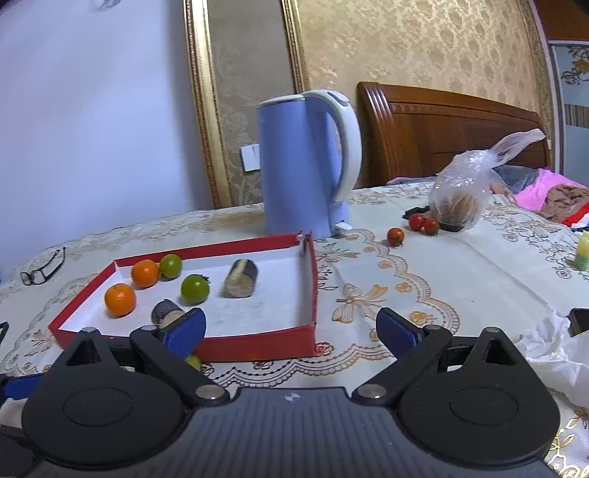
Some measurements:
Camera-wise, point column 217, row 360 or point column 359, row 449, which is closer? point column 359, row 449
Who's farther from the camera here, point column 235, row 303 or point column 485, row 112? point column 485, row 112
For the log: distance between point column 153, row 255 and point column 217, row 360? 241 millimeters
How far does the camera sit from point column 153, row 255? 387 millimeters
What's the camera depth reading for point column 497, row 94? 1202 millimeters
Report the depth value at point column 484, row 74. 1128 millimeters
